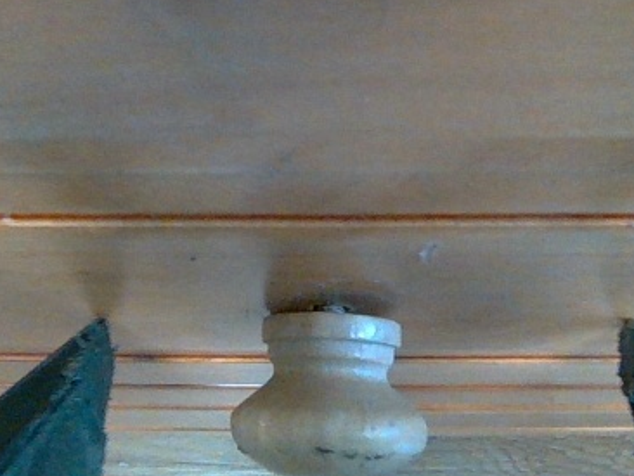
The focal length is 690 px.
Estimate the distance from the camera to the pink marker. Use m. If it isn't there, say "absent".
absent

